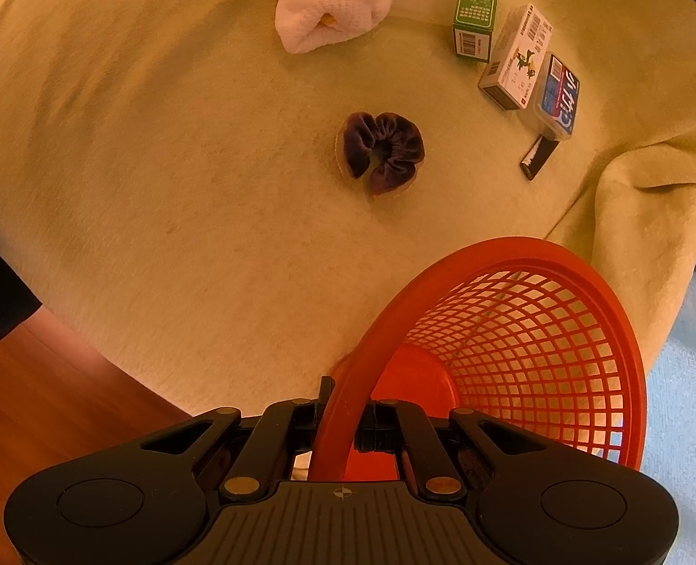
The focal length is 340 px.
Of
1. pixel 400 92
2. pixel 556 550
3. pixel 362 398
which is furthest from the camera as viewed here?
pixel 400 92

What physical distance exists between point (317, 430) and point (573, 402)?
17.4cm

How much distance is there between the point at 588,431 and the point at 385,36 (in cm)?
30.7

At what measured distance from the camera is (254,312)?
24.4 cm

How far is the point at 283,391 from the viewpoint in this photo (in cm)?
27.6

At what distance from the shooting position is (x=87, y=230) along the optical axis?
0.603 ft

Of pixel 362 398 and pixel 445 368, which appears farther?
pixel 445 368

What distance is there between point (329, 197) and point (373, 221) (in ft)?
0.128

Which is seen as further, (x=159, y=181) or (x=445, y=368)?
(x=445, y=368)

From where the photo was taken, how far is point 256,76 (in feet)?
0.628

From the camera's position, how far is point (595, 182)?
0.337 m

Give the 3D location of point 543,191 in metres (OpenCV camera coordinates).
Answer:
(0.207, -0.099, 0.311)

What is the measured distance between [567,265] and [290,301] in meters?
0.187

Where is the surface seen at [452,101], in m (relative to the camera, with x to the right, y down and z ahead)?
(0.086, -0.151, 0.245)

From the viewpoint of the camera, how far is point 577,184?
0.331m

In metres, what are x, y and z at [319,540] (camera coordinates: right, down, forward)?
(-0.004, 0.039, 0.040)

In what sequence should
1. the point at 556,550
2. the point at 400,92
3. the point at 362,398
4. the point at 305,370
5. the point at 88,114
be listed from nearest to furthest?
the point at 556,550, the point at 362,398, the point at 88,114, the point at 400,92, the point at 305,370

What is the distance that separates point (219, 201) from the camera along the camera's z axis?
0.693ft

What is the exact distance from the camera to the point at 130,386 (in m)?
0.579

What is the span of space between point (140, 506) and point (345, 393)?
6.1cm

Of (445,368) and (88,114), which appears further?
(445,368)

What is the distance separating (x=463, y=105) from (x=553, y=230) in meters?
0.181

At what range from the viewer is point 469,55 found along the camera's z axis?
0.225m
